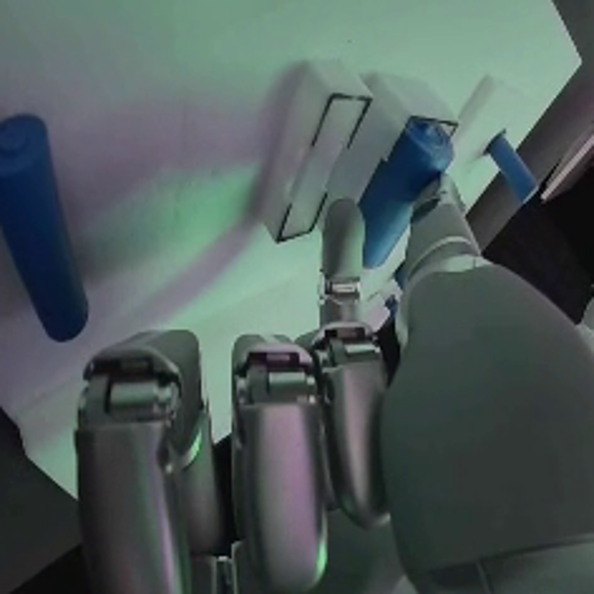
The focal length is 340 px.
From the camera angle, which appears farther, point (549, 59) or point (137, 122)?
point (549, 59)

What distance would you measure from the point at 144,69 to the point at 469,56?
12.8cm

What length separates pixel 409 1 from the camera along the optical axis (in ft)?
0.289

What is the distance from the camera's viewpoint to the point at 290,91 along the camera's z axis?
96 mm

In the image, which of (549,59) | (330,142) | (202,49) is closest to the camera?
(202,49)

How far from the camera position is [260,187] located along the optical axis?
0.120m

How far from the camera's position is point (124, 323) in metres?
0.126

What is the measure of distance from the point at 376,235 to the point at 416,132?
0.040m

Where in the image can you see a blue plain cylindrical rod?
(31, 225)

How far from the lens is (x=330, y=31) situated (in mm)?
86

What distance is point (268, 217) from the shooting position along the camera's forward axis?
5.04 inches

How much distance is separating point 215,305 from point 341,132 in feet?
0.289

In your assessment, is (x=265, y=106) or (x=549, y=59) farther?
(x=549, y=59)

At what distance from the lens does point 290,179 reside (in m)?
0.111

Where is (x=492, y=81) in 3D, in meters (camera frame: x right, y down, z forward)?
(0.097, -0.094, 0.145)

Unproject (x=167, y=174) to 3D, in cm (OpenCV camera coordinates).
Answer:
(-3.8, -2.7, 9.4)

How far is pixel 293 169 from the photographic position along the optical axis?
0.108m

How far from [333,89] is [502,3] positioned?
0.296 ft
